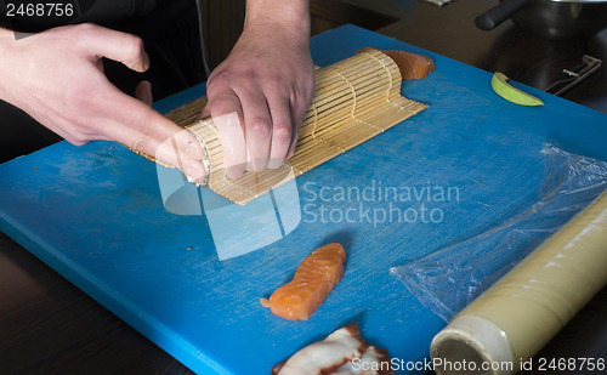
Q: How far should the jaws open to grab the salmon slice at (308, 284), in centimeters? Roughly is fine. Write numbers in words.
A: three centimetres
